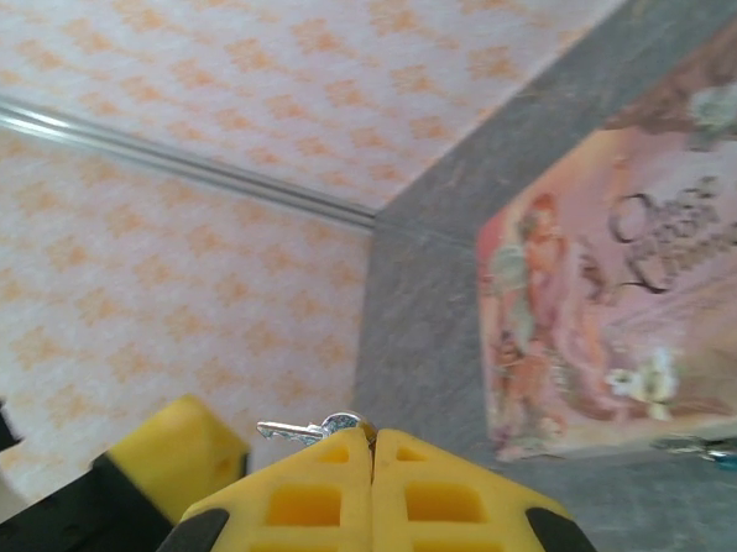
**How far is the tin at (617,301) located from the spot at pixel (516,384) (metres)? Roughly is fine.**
about 0.09 m

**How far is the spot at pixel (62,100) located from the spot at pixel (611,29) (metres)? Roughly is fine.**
about 0.73 m

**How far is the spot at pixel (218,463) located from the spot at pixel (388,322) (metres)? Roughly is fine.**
about 0.55 m

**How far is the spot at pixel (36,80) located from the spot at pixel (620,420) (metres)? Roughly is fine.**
about 0.81 m

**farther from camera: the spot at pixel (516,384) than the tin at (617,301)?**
yes

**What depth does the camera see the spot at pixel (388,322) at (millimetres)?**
about 719 mm

